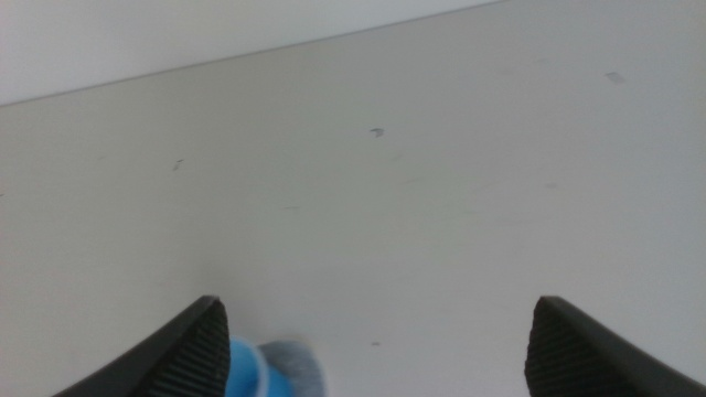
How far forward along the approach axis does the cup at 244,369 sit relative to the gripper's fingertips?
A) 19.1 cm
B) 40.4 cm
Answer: A
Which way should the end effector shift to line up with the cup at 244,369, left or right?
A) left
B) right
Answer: A
